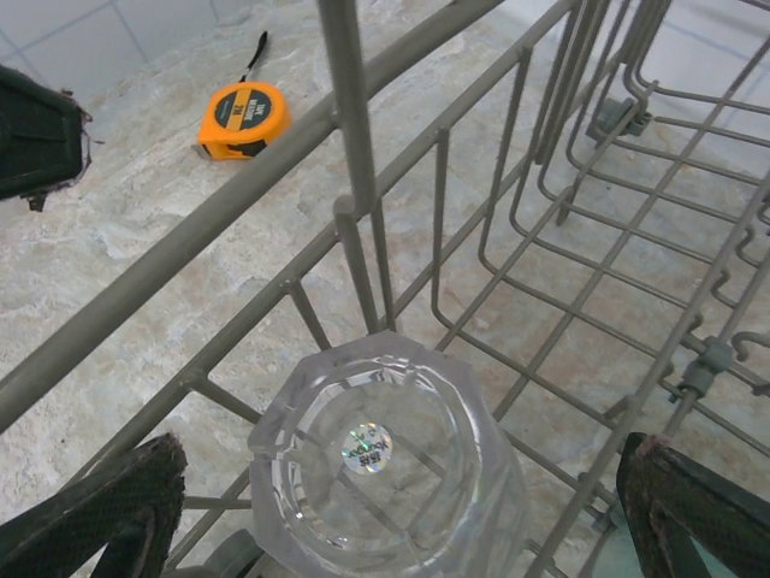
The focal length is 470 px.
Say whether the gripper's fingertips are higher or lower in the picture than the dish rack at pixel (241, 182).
Lower
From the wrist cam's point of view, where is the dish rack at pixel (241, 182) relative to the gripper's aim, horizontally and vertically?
Left by 23 mm and up by 57 mm
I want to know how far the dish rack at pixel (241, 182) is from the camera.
About 67 mm
